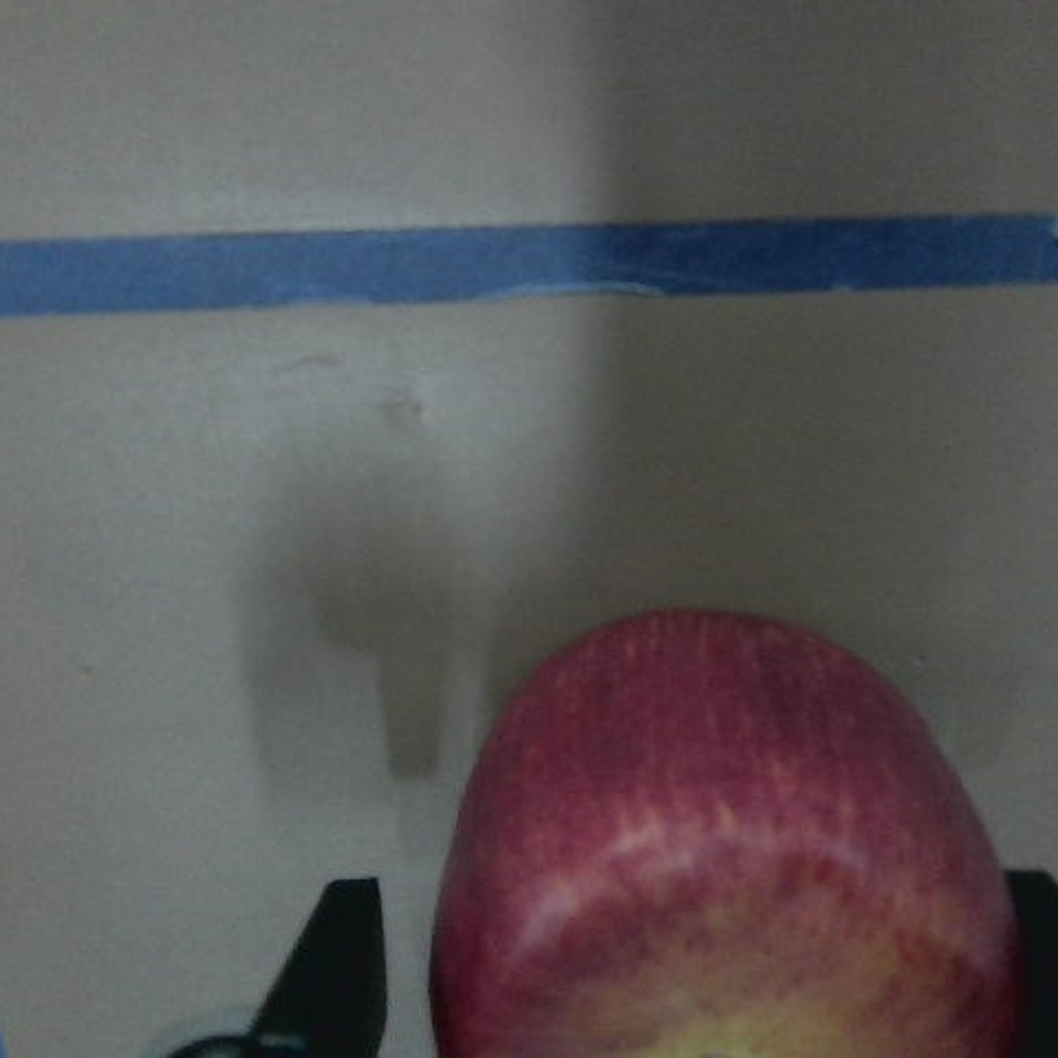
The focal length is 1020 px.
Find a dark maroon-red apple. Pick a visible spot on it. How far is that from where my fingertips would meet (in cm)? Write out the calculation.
Where the fingertips would meet: pixel (678, 899), depth ≈ 16.0 cm
Dark maroon-red apple: pixel (721, 854), depth ≈ 12.0 cm
Forward = object depth − fingertip depth = 12.0 − 16.0 = -4.0 cm
Right of the fingertips ≈ 0.2 cm
Down from the fingertips ≈ -2.0 cm
Distance = √(forward² + right² + down²) = √((-4.0)² + 0.2² + (-2.0)²) = 4.5 cm
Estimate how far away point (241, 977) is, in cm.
17.6
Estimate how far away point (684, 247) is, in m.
0.143
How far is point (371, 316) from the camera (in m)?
0.143
